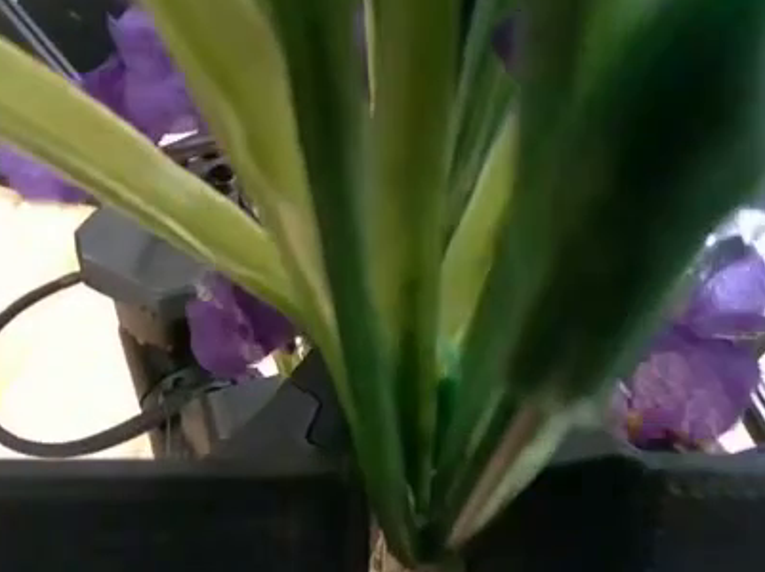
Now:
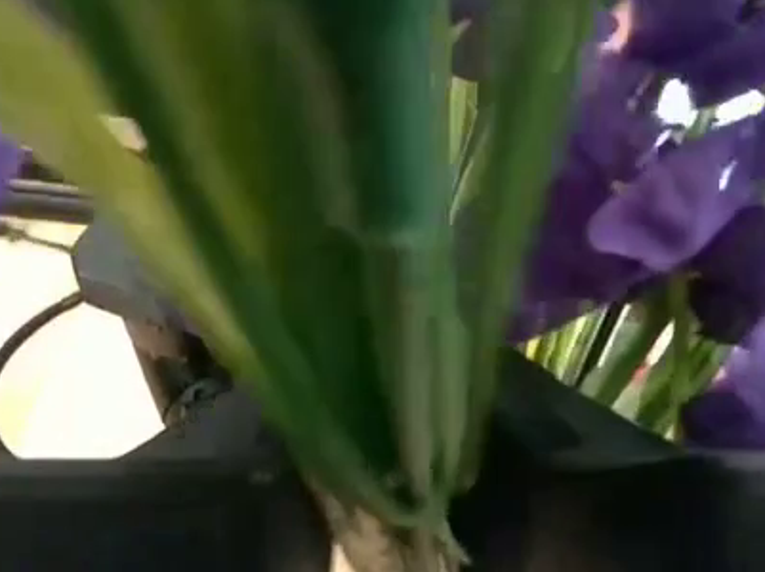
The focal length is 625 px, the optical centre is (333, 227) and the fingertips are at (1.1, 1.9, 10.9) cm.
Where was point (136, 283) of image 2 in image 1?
[139, 272]
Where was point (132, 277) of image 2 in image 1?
[136, 266]
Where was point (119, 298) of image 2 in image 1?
[119, 284]
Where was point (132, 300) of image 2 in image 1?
[132, 287]
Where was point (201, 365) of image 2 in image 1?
[181, 354]
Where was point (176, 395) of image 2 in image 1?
[156, 381]
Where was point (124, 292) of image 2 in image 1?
[126, 279]
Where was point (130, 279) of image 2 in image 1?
[133, 268]
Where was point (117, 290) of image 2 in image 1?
[118, 277]
